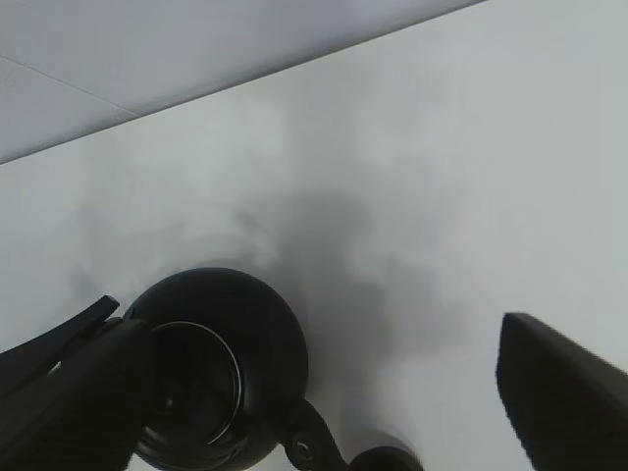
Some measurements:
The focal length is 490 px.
How distant is the spot at pixel <354, 294> from the spot at pixel <540, 242>?
[a] 273 mm
[b] 129 mm
-> [b]
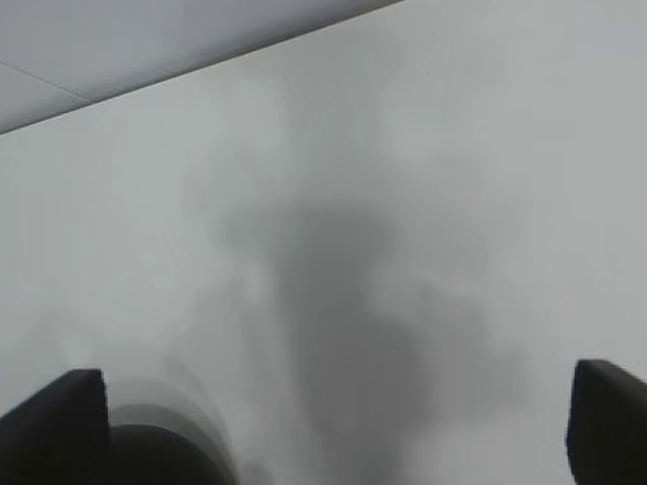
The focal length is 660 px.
How distant is the spot at pixel <51, 78> from the spot at pixel <642, 90>?
[a] 1388 mm
[b] 393 mm
[c] 738 mm
-> [b]
